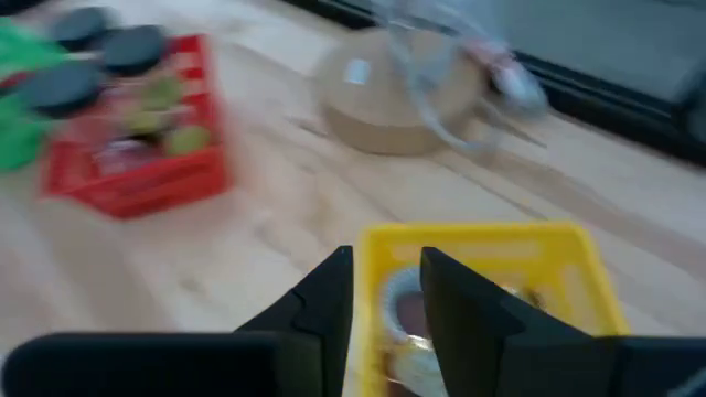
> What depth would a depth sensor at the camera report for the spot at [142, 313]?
Around 0.227 m.
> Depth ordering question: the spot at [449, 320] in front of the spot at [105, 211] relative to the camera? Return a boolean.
True
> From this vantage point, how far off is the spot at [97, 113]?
Around 0.210 m.
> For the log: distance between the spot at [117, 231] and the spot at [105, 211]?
Around 0.021 m.
